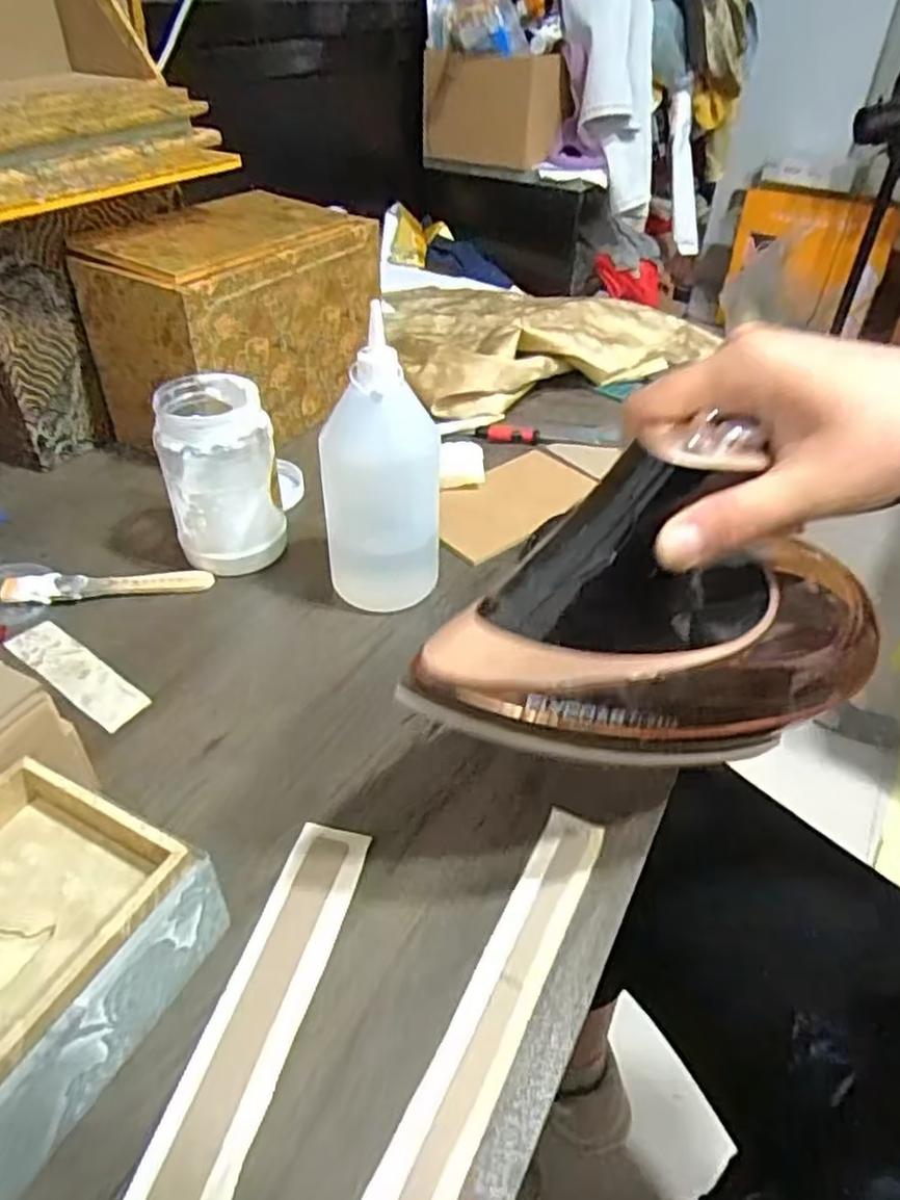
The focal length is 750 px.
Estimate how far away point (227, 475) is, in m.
0.50
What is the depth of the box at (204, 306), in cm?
68.6
